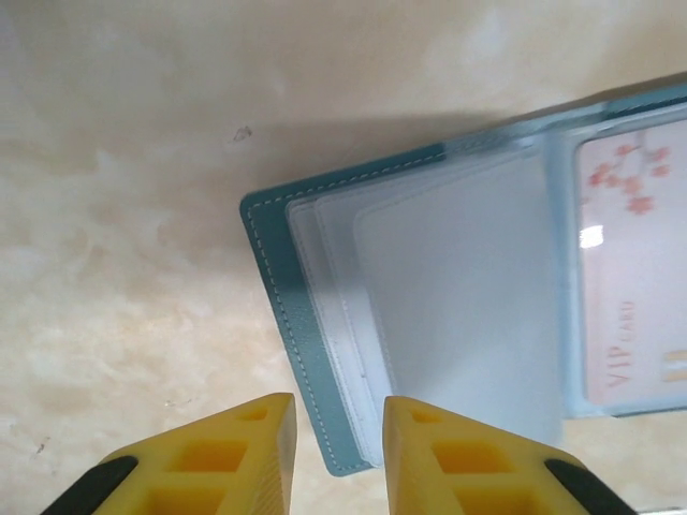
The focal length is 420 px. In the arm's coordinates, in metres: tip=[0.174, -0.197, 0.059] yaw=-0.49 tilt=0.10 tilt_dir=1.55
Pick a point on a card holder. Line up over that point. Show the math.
Card holder: pixel (277, 311)
Where the gripper would land: (346, 315)
Offset right in the picture ≈ -0.023 m
Offset up in the picture ≈ 0.000 m
Picture right, in the arm's axes = (cos(yaw), sin(yaw)) = (cos(-0.49), sin(-0.49)) = (0.882, -0.471)
Picture up, in the arm's axes = (-sin(yaw), cos(yaw)) = (0.471, 0.882)
Move = offset right × picture right + offset up × picture up = -0.023 × (0.882, -0.471) + 0.000 × (0.471, 0.882) = (-0.020, 0.011) m
Target = tip + move = (0.174, -0.197) + (-0.020, 0.011) = (0.154, -0.186) m
Length of the move = √((-0.020)² + 0.011²) = 0.023 m
Lined up to begin with (within 0.02 m)? 0.023 ≥ 0.02, so no
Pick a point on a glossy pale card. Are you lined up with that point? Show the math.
Glossy pale card: pixel (633, 300)
Where the gripper would land: (346, 315)
Offset right in the picture ≈ 0.083 m
Offset up in the picture ≈ 0.012 m
Picture right, in the arm's axes = (cos(yaw), sin(yaw)) = (cos(-0.49), sin(-0.49)) = (0.882, -0.471)
Picture up, in the arm's axes = (-sin(yaw), cos(yaw)) = (0.471, 0.882)
Move = offset right × picture right + offset up × picture up = 0.083 × (0.882, -0.471) + 0.012 × (0.471, 0.882) = (0.079, -0.029) m
Target = tip + move = (0.174, -0.197) + (0.079, -0.029) = (0.253, -0.226) m
Length of the move = √(0.079² + (-0.029)²) = 0.084 m
Lined up (within 0.02 m)? 0.084 ≥ 0.02, so no
